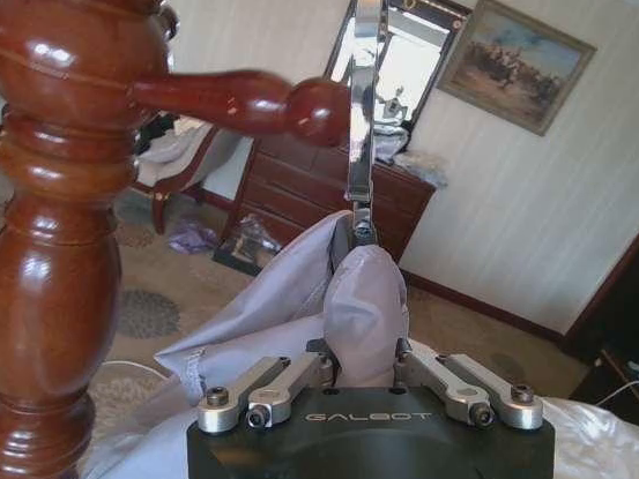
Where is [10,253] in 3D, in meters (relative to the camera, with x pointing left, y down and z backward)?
(0.174, 0.008, -0.258)

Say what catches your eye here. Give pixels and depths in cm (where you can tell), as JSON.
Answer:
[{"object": "peg", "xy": [249, 99], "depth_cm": 19.6}, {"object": "pale fabric", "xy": [357, 296]}, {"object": "red-brown wooden stand", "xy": [52, 239], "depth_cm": 25.6}]

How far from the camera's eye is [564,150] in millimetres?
3111

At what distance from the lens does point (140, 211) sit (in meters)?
3.014

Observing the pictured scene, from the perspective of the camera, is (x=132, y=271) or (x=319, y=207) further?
(x=319, y=207)

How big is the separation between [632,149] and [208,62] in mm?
2983

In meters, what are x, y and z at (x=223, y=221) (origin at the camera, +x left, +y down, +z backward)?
(0.701, -0.135, -3.357)

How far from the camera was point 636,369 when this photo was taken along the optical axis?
2152mm

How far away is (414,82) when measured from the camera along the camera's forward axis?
304.1cm

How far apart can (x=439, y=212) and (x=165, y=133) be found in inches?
78.09

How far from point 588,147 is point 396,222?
146.5 centimetres

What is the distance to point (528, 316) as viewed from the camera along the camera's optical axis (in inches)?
141.01

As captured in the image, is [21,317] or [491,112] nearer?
[21,317]

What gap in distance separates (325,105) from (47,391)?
25.7cm

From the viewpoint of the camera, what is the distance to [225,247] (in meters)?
2.877

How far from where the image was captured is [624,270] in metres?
3.230

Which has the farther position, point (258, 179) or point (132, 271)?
point (258, 179)

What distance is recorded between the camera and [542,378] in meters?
2.999
